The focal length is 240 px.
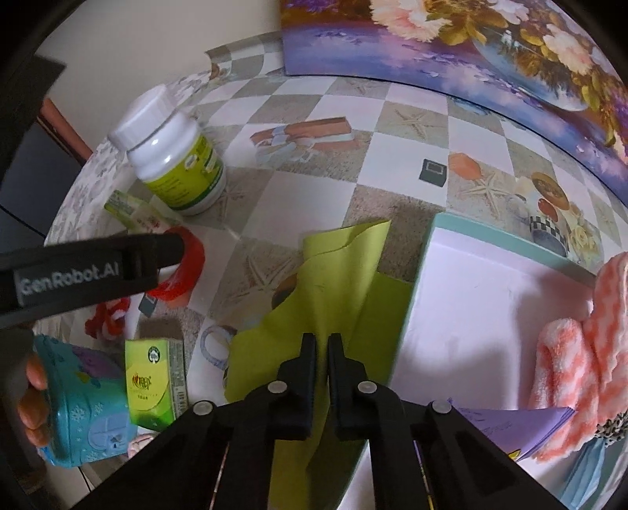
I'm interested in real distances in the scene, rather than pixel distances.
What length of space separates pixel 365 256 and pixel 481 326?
0.265ft

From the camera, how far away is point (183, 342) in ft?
0.466

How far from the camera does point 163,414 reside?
0.348 feet

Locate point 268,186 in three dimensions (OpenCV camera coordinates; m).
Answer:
(-0.038, -0.069, 0.172)

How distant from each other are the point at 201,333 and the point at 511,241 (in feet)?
0.651

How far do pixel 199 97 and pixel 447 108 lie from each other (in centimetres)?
34.7

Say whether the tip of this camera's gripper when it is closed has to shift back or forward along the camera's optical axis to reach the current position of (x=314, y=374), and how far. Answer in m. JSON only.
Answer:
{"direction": "back", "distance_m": 0.040}

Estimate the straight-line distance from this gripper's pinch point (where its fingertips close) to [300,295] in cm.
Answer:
2.8

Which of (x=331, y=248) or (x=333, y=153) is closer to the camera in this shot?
(x=331, y=248)

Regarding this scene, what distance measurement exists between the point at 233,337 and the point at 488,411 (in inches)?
6.00

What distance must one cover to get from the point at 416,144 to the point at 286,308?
0.535 feet

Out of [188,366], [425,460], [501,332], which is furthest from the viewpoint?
[188,366]

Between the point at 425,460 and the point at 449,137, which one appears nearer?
the point at 425,460

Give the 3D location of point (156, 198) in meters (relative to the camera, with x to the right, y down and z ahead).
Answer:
(-0.162, -0.079, 0.193)

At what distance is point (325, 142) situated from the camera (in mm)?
179

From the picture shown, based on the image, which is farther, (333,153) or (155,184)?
(333,153)

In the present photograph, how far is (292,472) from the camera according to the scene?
104 mm

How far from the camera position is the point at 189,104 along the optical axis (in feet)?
0.851

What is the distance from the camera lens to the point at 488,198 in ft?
0.464

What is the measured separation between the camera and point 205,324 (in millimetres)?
144

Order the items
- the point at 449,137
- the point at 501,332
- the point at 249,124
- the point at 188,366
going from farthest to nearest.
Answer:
1. the point at 249,124
2. the point at 449,137
3. the point at 188,366
4. the point at 501,332

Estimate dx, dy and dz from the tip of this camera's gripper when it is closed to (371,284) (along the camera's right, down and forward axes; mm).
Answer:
(29, -32, 6)

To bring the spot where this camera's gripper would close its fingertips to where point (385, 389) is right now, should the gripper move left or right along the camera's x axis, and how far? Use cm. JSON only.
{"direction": "right", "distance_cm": 2.2}

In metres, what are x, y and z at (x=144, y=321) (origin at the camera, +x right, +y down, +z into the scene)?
(-0.137, 0.035, 0.152)

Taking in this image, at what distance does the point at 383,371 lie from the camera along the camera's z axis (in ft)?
0.389

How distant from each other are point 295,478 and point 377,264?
5.44 inches

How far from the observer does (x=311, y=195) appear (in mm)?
162
